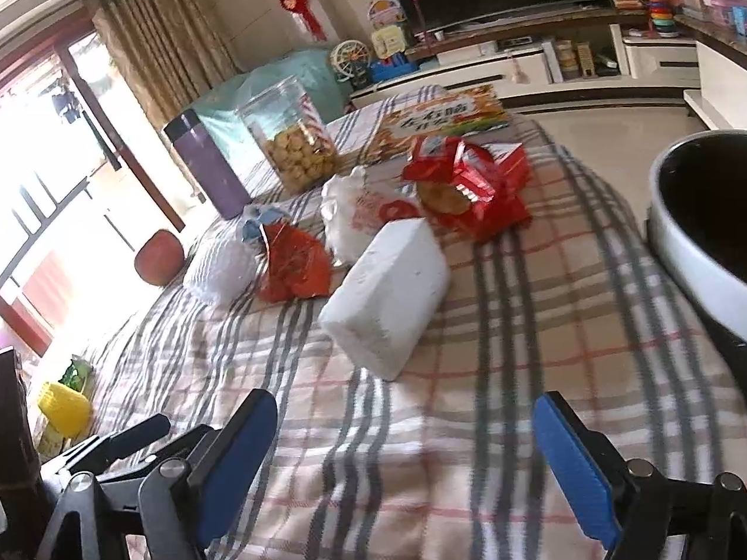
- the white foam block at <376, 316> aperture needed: 5.0cm.
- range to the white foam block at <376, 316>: 16.5cm.
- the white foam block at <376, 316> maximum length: 7.8cm.
